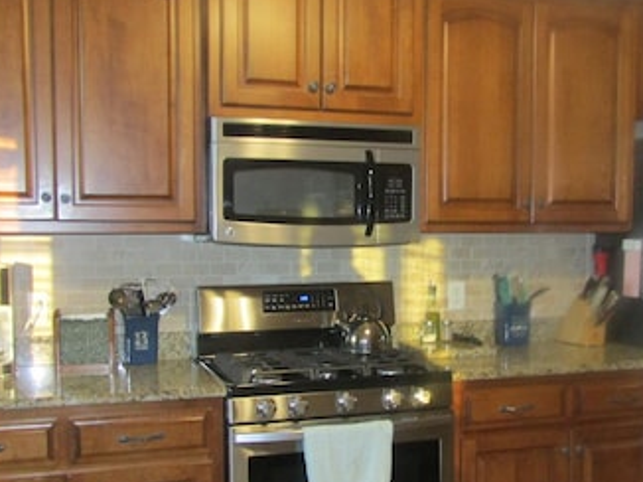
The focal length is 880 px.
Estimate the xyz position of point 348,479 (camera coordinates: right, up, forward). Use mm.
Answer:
(86, -765, 2808)

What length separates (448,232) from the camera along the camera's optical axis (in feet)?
11.0

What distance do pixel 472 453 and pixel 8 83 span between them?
1964mm

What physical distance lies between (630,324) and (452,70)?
51.1 inches

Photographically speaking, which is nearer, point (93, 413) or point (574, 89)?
point (93, 413)

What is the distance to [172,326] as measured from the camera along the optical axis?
335 centimetres

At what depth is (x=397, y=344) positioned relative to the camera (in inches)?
141

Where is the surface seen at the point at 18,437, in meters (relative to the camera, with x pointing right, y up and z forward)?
(-0.88, -0.58, 2.63)

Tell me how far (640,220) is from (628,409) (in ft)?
2.57

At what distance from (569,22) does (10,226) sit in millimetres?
2187

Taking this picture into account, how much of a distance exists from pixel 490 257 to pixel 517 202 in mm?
428

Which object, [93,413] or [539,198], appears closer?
[93,413]

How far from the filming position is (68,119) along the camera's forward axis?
9.63 ft

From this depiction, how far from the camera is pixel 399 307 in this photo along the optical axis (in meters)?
3.63

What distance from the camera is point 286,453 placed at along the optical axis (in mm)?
2789

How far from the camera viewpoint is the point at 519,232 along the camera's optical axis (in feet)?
11.3

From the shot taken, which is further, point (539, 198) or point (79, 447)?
point (539, 198)

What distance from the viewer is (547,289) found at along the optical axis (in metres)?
3.82

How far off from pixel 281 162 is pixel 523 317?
131 centimetres

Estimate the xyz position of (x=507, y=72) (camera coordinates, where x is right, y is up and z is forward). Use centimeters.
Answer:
(71, 64, 338)

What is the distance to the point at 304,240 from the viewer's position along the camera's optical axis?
305cm
